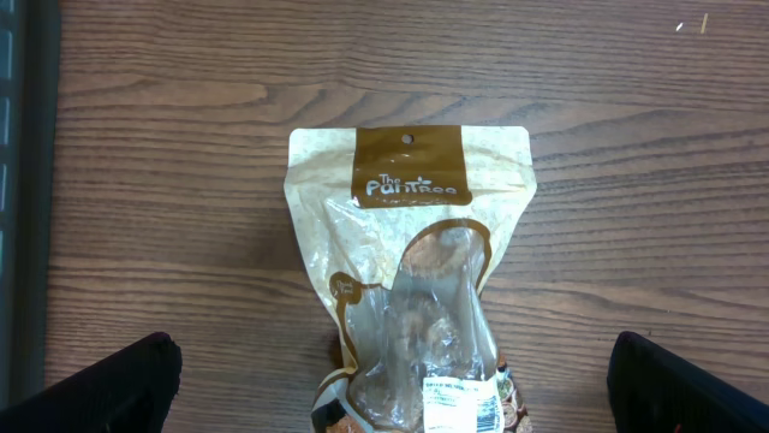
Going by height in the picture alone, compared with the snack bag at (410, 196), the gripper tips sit lower.
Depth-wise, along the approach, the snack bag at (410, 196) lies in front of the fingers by 14 cm.
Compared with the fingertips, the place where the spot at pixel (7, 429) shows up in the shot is lower.
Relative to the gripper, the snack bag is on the right.
